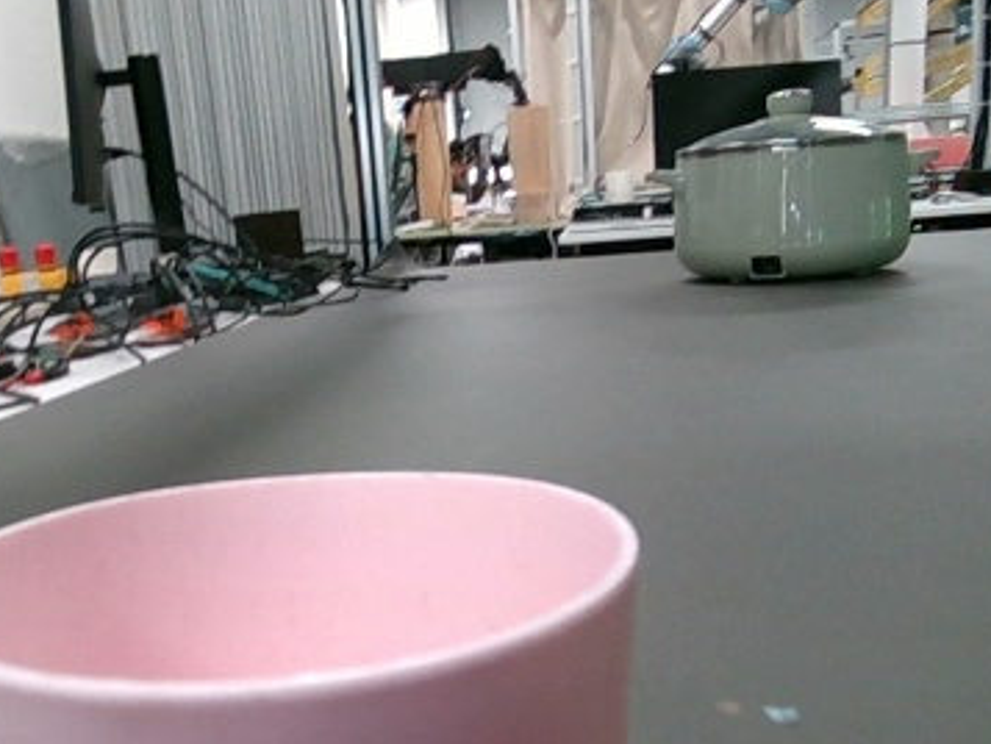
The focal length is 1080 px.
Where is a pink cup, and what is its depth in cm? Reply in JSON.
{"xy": [284, 737], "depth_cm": 7.6}
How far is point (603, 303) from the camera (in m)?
1.07
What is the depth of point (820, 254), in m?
1.07
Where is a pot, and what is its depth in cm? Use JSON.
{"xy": [798, 192], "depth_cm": 106.2}
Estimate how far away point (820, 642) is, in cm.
27.0
